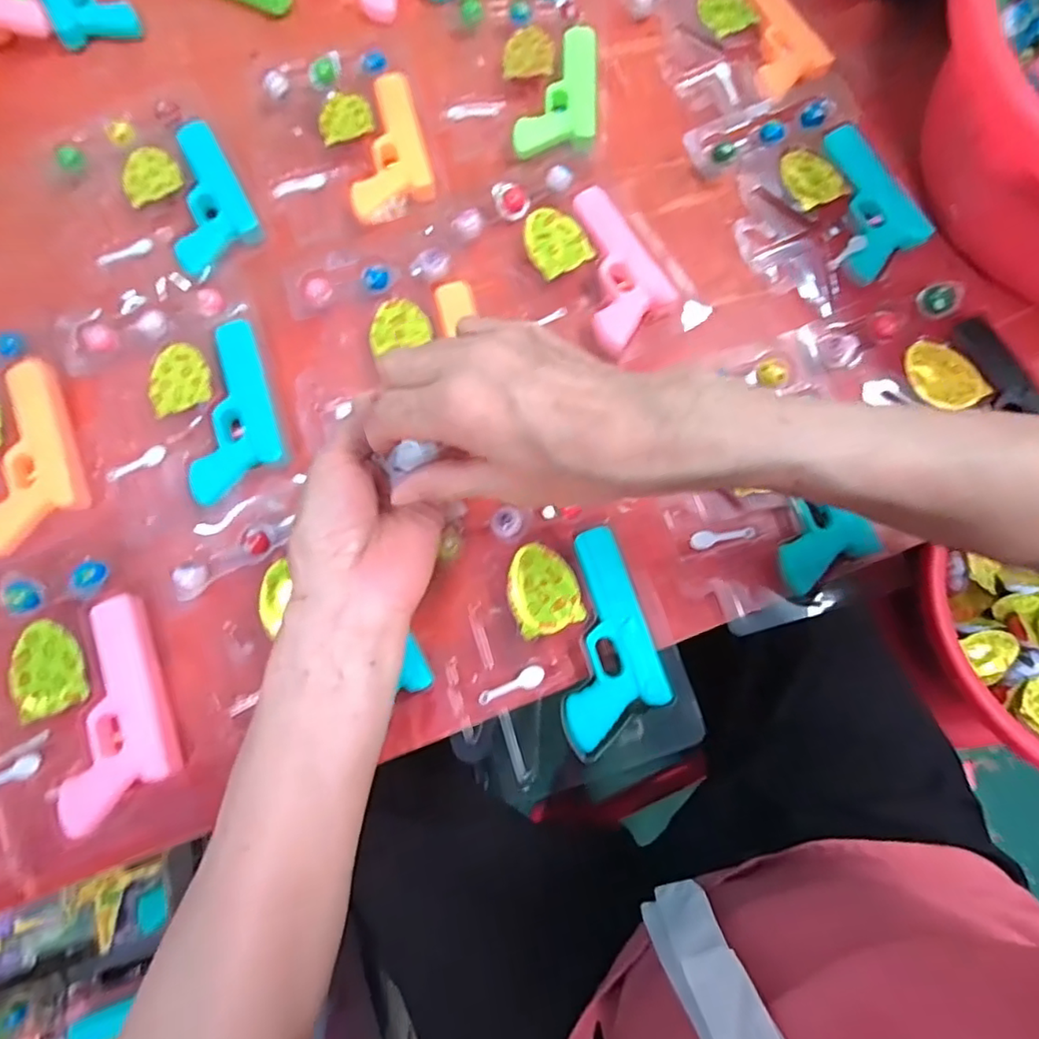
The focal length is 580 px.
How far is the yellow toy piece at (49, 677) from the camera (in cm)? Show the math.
Edge pixels: (41, 619), (41, 720)
Actual size ≈ 5.8 cm
Size in the image = 720 − 619 = 101 px
Depth = focal length × actual size / size in the image = 580 × 5.8 / 101 = 33.3 cm
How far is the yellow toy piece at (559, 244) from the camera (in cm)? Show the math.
Edge pixels: (537, 208), (571, 272)
Actual size ≈ 5.1 cm
Size in the image = √((571 − 537)² + (272 − 208)²) = 72 px
Depth = focal length × actual size / size in the image = 580 × 5.1 / 72 = 41.1 cm
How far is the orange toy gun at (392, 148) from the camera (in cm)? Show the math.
Edge pixels: (384, 73), (419, 201)
Actual size ≈ 9.8 cm
Size in the image = √((419 − 384)² + (201 − 73)²) = 133 px
Depth = focal length × actual size / size in the image = 580 × 9.8 / 133 = 42.7 cm
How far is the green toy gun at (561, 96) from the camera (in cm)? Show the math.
Edge pixels: (579, 25), (578, 148)
Actual size ≈ 9.5 cm
Size in the image = √((579 − 578)² + (148 − 25)²) = 123 px
Depth = focal length × actual size / size in the image = 580 × 9.5 / 123 = 44.8 cm
